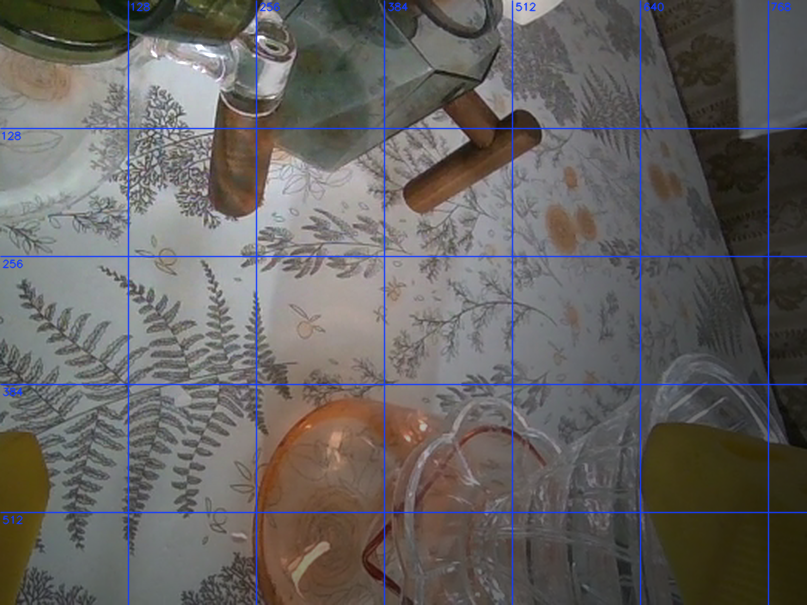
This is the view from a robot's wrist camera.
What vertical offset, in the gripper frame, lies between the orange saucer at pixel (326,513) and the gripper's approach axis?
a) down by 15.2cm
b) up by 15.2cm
a
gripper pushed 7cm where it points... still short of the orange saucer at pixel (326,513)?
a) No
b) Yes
b
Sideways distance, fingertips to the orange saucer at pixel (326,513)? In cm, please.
left by 0.4cm
